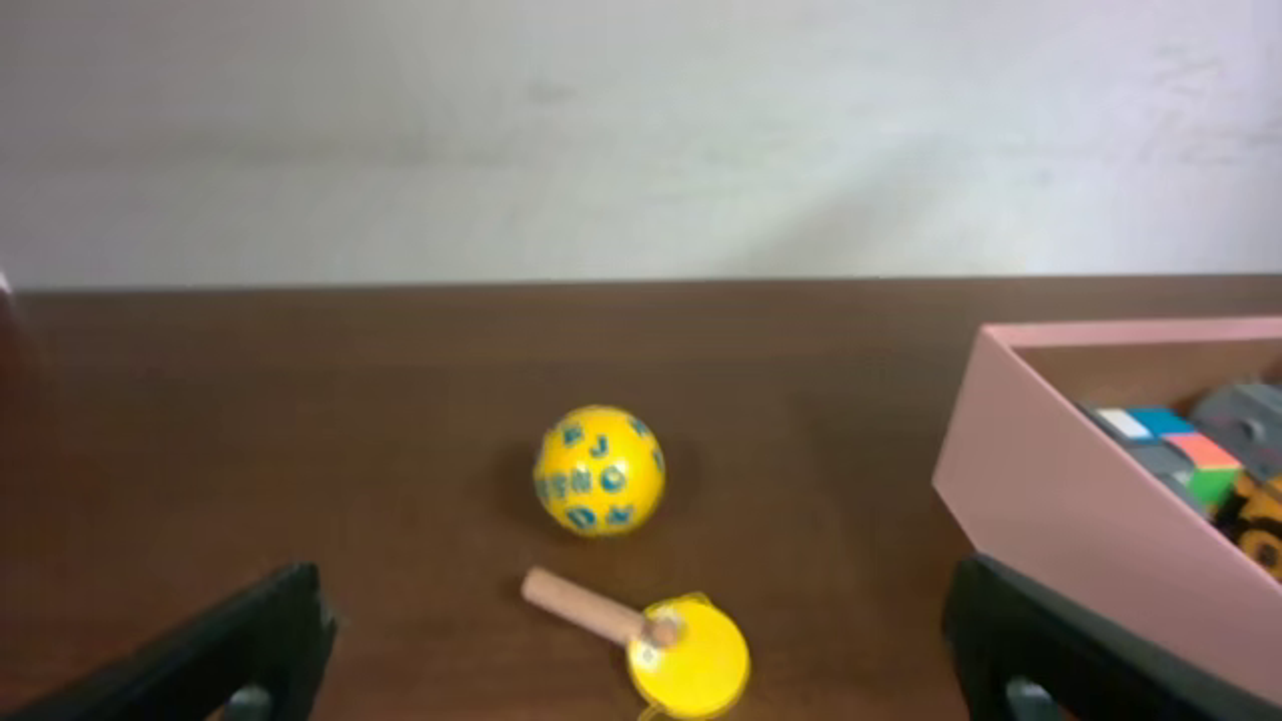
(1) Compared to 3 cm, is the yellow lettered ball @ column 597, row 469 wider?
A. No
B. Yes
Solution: B
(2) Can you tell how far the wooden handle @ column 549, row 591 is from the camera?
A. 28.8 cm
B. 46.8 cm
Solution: A
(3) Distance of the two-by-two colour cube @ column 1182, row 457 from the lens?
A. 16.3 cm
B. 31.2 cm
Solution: B
